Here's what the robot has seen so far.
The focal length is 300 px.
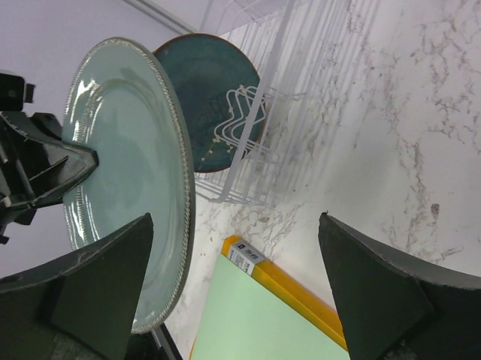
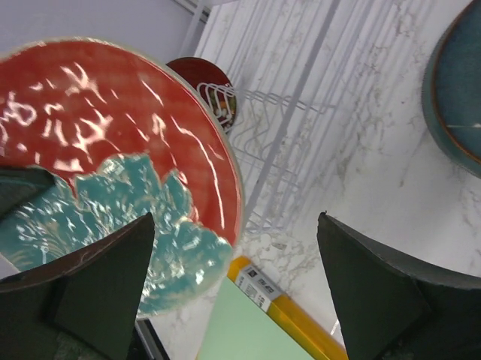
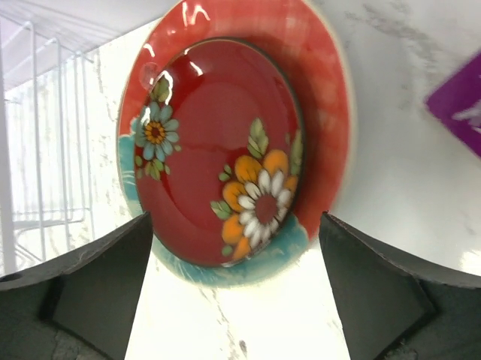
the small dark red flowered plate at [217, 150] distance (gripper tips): 7.7 centimetres
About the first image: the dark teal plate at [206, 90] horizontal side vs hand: left
